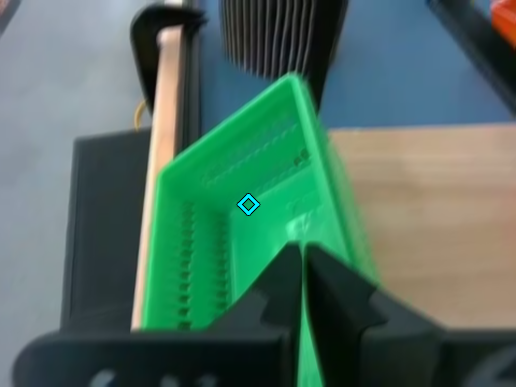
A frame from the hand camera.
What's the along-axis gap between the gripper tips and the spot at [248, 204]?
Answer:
10.5 cm.
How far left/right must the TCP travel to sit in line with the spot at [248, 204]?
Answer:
Left: 2.5 cm.
